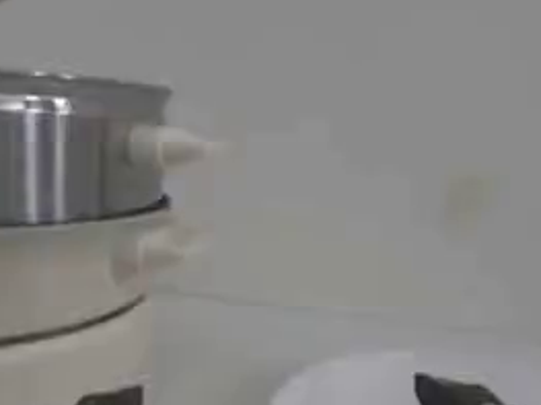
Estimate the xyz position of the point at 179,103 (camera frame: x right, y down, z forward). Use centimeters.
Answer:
(-10.1, -10.8, 76.0)

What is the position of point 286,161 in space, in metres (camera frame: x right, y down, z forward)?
(0.017, -0.044, 0.748)

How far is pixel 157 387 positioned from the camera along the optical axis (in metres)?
0.52

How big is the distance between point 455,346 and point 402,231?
133mm

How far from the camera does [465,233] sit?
72.3 cm

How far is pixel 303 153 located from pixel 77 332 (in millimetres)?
425

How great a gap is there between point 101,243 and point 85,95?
7.7 cm

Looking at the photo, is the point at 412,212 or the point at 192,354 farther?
the point at 412,212

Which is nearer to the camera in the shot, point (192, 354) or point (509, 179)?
point (192, 354)

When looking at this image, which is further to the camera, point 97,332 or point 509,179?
point 509,179

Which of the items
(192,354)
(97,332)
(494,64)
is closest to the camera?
(97,332)

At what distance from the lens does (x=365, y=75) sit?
0.72 m

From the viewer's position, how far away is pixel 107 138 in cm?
36.3

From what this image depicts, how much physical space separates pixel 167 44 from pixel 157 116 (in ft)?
1.22

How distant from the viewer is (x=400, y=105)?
71.8 cm

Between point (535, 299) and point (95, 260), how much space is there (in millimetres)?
521

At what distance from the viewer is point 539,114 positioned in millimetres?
694

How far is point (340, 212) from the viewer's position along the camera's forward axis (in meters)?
0.74

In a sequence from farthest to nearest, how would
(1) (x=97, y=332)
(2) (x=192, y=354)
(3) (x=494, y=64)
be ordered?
(3) (x=494, y=64) → (2) (x=192, y=354) → (1) (x=97, y=332)

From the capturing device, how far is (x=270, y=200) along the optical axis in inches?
29.79

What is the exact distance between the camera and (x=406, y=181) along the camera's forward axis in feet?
2.38

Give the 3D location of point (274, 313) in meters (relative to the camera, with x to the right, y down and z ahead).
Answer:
(0.004, 0.121, 0.740)
